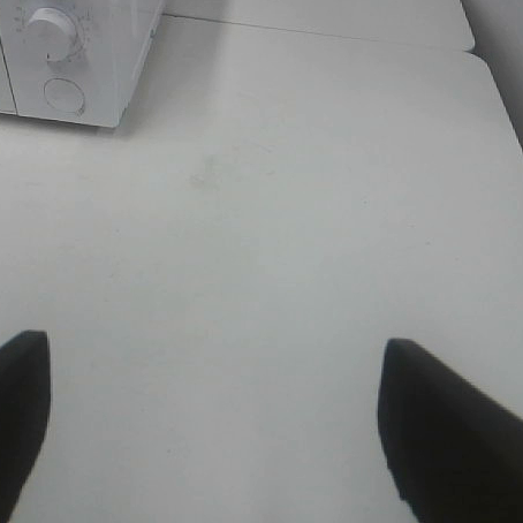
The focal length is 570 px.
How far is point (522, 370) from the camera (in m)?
0.394
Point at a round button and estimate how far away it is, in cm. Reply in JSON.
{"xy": [52, 36], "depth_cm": 43.9}
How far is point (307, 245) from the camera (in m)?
0.455
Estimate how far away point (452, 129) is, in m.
0.568
